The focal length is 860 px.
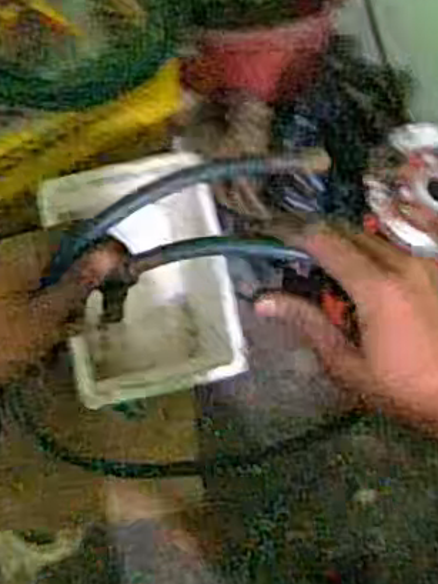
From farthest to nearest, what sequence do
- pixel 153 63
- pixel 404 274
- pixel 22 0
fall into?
pixel 153 63 → pixel 22 0 → pixel 404 274

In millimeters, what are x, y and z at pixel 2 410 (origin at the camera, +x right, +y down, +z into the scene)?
(-350, 190, 1389)

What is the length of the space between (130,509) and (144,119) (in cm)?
63.1

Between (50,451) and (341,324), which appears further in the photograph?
(50,451)

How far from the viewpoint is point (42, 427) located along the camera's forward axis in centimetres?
139.1

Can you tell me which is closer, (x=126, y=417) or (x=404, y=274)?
(x=404, y=274)

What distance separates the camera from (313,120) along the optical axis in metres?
1.407

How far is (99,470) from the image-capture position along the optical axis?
1.380m

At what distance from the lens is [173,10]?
4.563 ft

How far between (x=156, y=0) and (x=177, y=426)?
68.9cm

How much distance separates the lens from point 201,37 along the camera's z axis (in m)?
1.407

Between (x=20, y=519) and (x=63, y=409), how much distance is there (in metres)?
0.181

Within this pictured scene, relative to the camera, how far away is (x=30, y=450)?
138.9 centimetres

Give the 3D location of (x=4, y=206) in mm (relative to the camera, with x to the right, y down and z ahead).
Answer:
(-339, -135, 1341)

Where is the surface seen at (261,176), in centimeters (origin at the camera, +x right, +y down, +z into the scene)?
(7.1, -19.4, 142.7)

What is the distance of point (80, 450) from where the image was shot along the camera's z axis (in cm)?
138.4

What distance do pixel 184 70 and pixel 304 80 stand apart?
0.659 ft

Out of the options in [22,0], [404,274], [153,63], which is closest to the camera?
[404,274]

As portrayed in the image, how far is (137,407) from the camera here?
137.2 cm

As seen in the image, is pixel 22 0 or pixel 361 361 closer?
pixel 361 361

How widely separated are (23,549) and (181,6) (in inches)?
35.76

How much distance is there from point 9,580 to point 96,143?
27.55 inches

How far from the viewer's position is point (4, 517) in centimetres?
137.5
